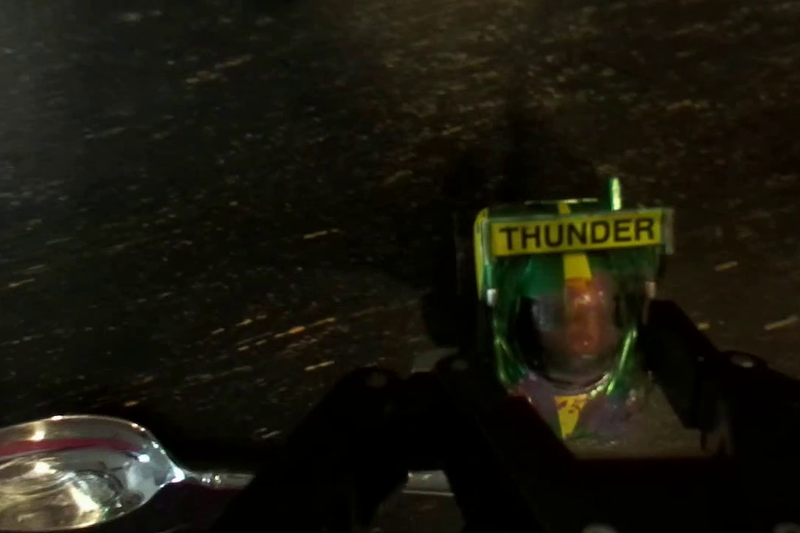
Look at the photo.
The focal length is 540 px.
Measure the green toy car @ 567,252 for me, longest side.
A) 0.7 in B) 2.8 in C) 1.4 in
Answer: B) 2.8 in
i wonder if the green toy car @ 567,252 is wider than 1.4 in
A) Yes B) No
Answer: A) Yes
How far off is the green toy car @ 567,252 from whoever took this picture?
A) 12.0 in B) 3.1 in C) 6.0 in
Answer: C) 6.0 in
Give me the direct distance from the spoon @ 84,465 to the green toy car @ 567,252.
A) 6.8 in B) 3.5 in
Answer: A) 6.8 in
